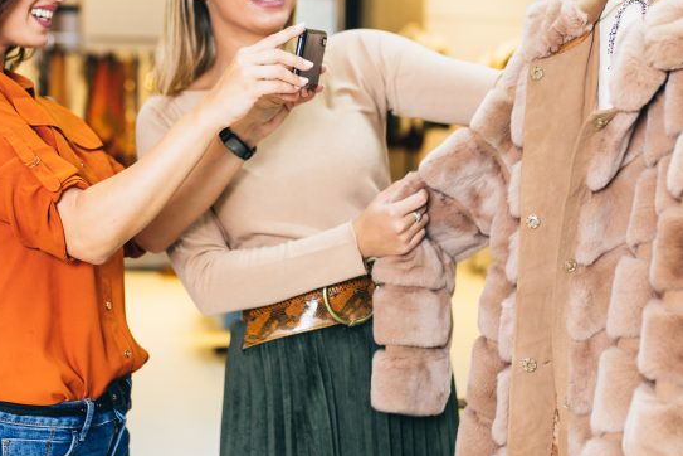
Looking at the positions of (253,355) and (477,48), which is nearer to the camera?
(253,355)

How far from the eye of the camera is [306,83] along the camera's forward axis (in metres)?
1.39

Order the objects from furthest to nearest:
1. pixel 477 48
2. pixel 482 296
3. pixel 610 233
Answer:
pixel 477 48 > pixel 482 296 > pixel 610 233

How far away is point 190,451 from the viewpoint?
403 centimetres

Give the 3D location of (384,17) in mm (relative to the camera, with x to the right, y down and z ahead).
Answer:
(353, -1743, 7693)

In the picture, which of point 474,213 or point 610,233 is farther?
point 474,213

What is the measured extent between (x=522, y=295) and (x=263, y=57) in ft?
1.67

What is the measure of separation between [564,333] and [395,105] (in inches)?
24.4

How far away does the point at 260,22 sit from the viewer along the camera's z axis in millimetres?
1685

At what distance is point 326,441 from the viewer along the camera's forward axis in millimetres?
1639

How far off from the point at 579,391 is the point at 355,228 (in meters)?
0.45

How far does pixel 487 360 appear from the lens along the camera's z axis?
1.50m

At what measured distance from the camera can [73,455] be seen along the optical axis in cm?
140

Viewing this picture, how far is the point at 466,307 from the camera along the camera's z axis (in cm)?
532

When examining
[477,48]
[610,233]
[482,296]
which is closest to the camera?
[610,233]

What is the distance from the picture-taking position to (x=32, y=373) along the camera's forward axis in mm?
1326

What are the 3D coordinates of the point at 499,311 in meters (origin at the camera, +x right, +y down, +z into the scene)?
(0.24, 0.13, 1.47)

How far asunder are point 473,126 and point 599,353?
40 cm

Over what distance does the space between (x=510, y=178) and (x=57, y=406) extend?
0.76 meters

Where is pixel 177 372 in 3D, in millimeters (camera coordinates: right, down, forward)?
(-836, 732, 4811)

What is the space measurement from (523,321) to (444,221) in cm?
27

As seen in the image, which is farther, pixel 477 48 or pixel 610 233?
pixel 477 48

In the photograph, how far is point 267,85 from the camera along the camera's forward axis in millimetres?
1340
